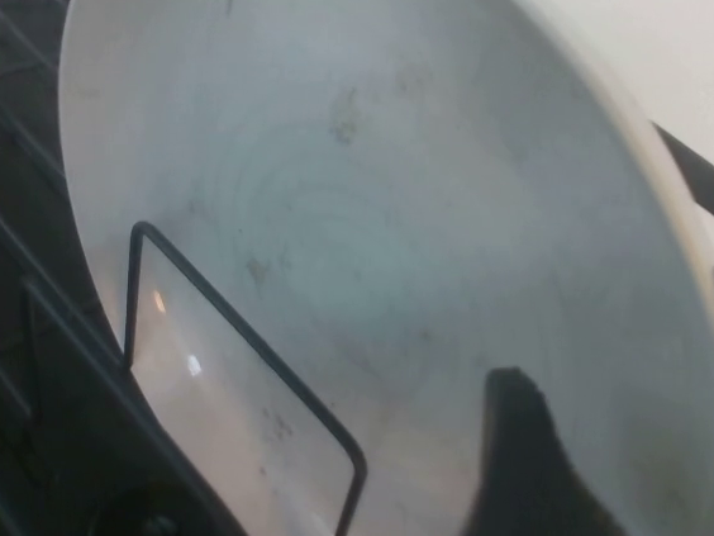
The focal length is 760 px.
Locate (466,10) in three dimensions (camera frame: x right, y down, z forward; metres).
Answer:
(0.016, -0.038, 0.114)

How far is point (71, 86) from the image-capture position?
18.7 centimetres

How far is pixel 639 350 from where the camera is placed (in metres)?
0.117

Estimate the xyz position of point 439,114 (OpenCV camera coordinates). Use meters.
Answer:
(0.015, -0.027, 0.135)

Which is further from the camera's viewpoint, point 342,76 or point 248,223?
point 248,223

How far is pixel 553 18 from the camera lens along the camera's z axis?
0.335 feet

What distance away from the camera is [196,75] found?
0.174 metres

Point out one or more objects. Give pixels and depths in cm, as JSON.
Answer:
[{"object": "plate", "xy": [381, 216], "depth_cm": 15.6}]

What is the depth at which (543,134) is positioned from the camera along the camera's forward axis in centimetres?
11.6

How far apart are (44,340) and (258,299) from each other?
0.320 feet

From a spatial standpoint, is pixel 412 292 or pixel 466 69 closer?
pixel 466 69

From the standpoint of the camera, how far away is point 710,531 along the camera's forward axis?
0.114 meters

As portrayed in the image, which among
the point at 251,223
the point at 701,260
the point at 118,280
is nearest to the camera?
the point at 701,260

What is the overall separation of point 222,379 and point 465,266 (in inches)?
3.95

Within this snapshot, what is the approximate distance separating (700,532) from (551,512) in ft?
0.183

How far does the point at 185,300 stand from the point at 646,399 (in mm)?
132

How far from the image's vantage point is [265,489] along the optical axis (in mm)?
217

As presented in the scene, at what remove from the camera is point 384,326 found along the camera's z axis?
6.61 inches
